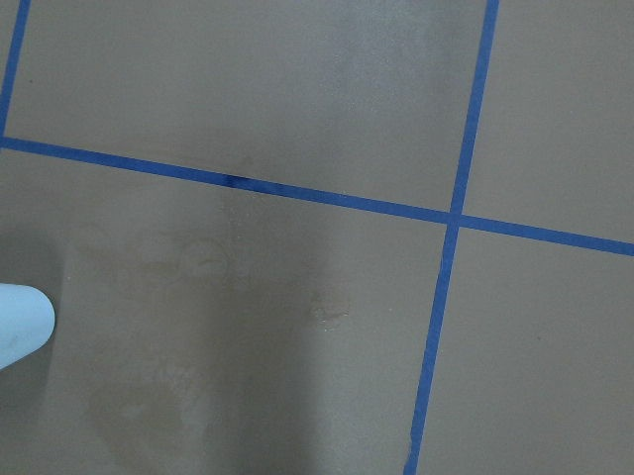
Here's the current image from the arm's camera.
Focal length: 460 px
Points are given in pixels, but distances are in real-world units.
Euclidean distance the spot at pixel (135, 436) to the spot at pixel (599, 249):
418 millimetres.
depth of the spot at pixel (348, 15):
387 millimetres.
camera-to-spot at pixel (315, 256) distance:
384 millimetres.
